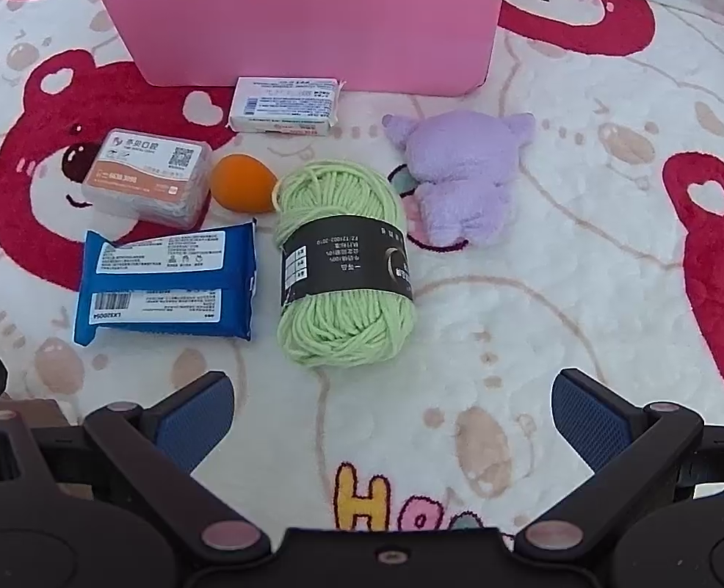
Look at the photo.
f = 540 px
Report the depth value at the pink box at x=316, y=40. I need it in m. Round it.

approx. 0.36 m

Is the small white packet at x=283, y=105 nearer than 0.6 m to the camera or not? Answer yes or no.

yes

how far apart the small purple plush toy at x=458, y=174 and the orange egg-shaped sponge at x=243, y=185
I need it in m. Round it.

approx. 0.14 m

I need the actual distance from the small white packet at x=283, y=105 to the blue wipes pack at x=167, y=287, not the on-screen one. I need it in m. Round it.

approx. 0.16 m

Note to self: check how much farther the spot at x=34, y=114 is from the camera than the orange egg-shaped sponge at x=243, y=185. I need it in m. Round it.

approx. 0.07 m

